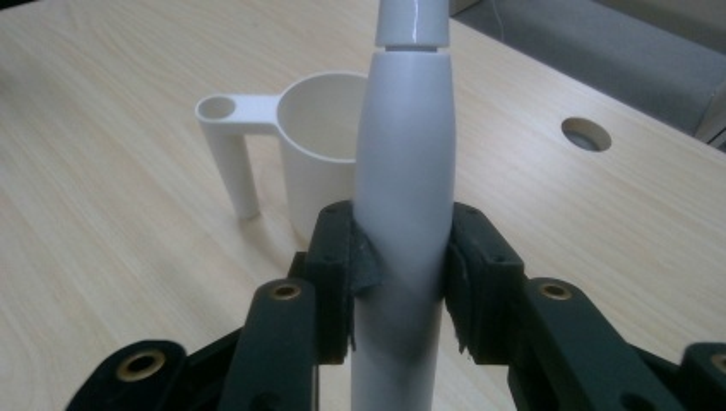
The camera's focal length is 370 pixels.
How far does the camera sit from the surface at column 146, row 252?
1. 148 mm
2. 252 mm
2. 252 mm
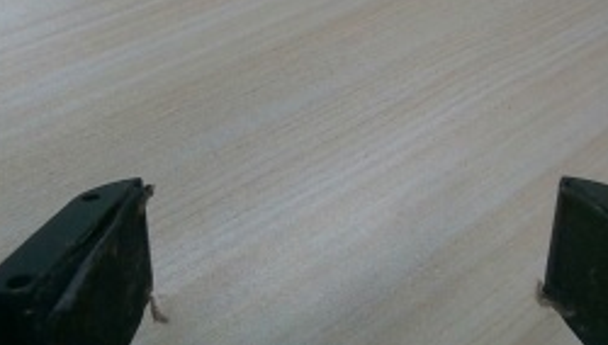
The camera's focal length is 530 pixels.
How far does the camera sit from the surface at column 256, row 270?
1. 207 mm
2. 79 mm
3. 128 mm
3. 128 mm
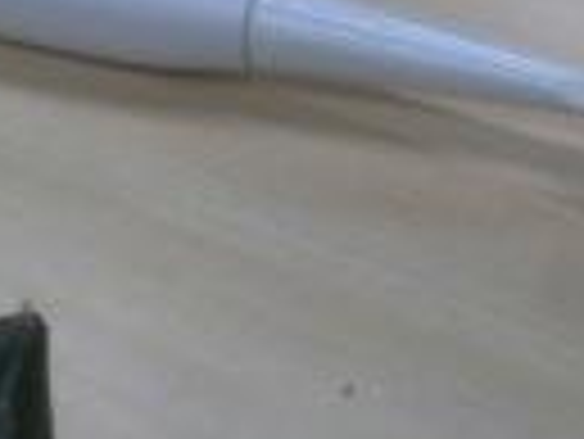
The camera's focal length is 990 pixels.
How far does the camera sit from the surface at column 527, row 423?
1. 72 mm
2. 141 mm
2. 141 mm
